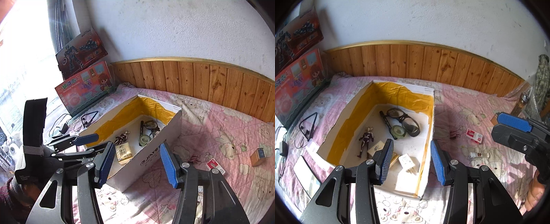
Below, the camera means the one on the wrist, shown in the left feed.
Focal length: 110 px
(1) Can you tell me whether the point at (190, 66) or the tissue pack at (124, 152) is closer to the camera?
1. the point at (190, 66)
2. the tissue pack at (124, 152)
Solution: 2
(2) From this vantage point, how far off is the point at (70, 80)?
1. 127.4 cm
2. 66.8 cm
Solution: 2
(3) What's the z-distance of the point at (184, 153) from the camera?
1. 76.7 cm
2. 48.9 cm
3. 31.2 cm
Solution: 3
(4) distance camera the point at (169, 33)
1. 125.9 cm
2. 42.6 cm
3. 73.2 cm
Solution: 2
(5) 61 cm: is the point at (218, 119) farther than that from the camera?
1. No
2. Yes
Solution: 1
